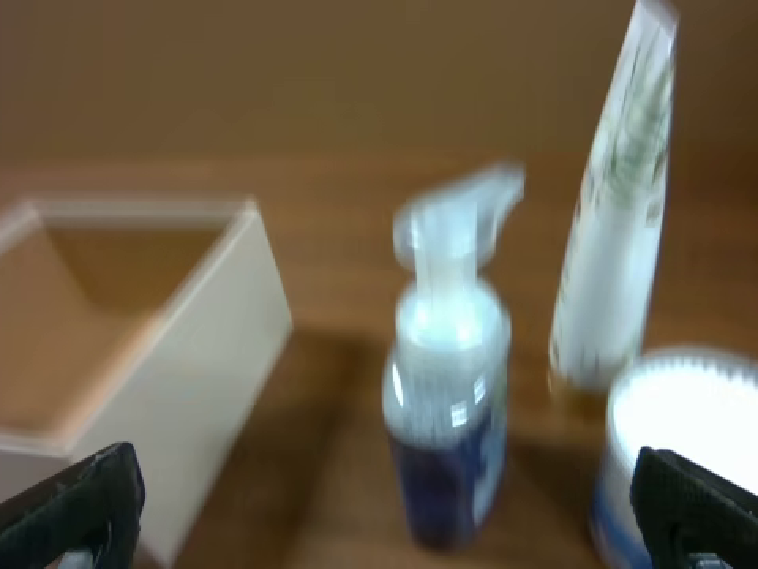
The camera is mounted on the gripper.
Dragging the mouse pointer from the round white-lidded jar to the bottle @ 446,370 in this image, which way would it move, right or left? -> Left
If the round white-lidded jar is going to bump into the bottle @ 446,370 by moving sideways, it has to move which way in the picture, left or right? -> Left
